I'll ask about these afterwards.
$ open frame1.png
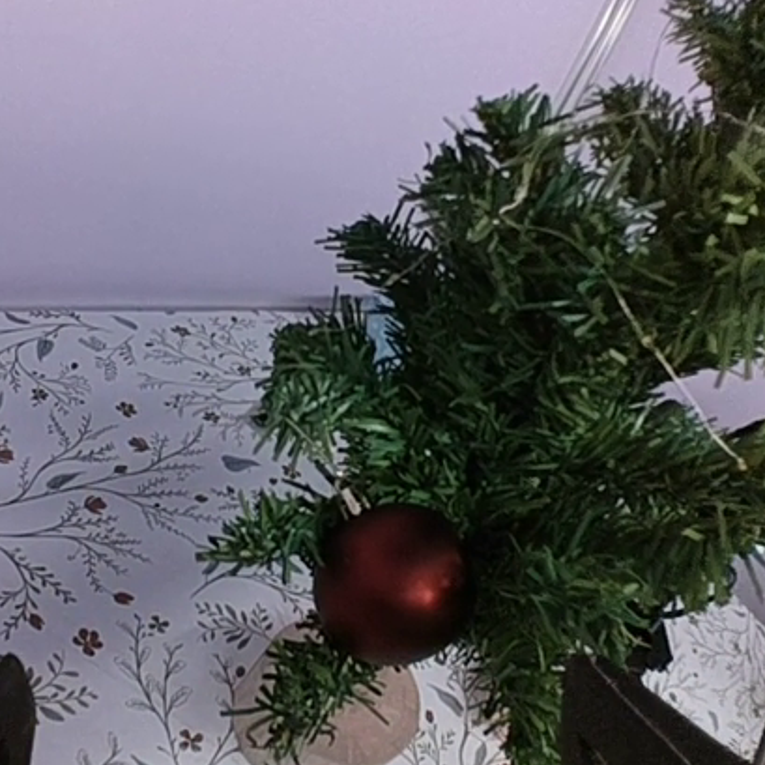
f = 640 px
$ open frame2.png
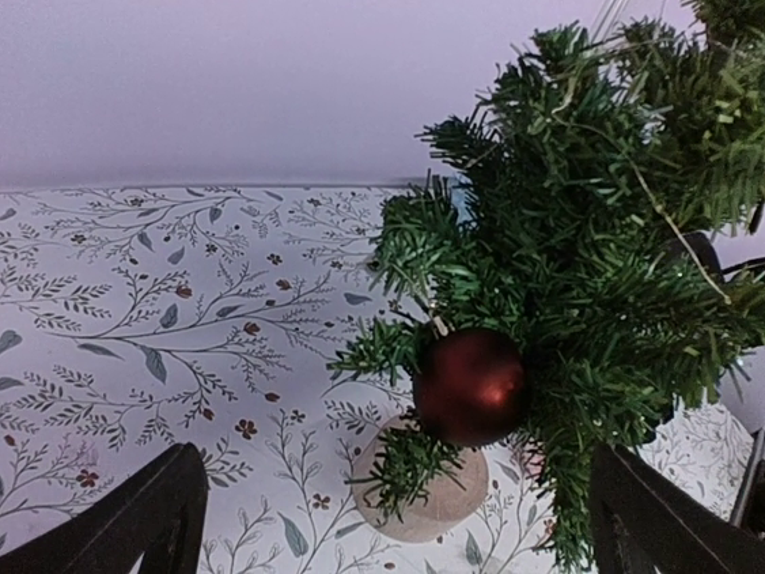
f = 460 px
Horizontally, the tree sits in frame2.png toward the right.
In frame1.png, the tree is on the right.
